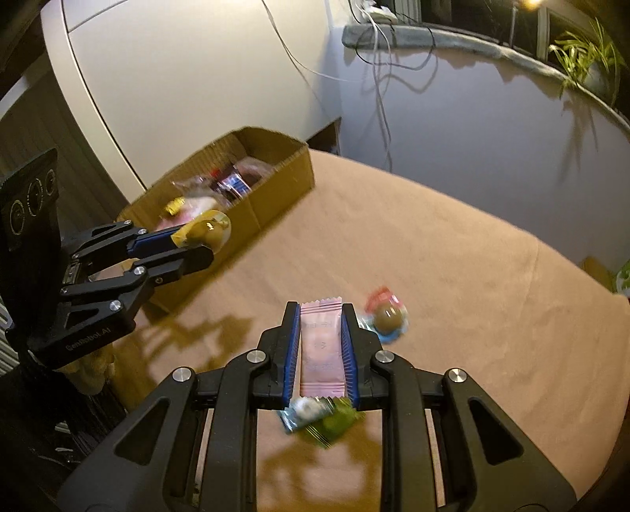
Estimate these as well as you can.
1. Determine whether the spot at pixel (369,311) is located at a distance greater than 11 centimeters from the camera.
Yes
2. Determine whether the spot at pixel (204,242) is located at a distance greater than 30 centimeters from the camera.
No
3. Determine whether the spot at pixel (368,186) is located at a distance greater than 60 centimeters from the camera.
No
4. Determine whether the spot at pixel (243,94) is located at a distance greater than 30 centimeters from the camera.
Yes
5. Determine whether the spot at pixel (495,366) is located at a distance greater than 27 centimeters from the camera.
No
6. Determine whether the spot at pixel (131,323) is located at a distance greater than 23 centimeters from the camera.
No
